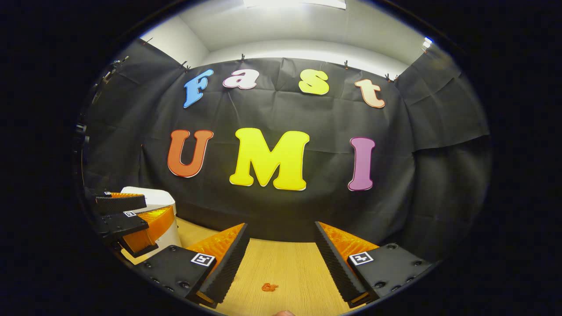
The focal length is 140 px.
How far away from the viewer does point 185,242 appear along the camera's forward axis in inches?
16.38

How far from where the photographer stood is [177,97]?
0.577 metres

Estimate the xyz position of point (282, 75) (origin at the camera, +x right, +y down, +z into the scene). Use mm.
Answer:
(0, -592, 696)

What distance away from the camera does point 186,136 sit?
0.597 meters

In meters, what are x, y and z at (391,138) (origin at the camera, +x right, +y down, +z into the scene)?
(0.695, -0.175, 0.681)

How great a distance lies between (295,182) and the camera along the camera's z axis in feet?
2.116

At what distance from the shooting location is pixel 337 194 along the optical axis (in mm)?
653

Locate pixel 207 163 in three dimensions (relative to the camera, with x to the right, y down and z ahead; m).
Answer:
(-0.376, 0.007, 0.640)

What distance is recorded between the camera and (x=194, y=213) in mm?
614

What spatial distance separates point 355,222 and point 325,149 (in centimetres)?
50.1

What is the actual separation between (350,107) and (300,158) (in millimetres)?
465

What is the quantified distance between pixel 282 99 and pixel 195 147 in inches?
21.30

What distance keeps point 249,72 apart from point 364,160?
35.92 inches

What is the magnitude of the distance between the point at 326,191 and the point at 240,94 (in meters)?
0.744

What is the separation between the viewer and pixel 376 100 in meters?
0.704

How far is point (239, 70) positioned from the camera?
2.266ft

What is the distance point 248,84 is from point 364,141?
0.767 m

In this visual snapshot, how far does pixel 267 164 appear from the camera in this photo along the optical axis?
0.649 meters
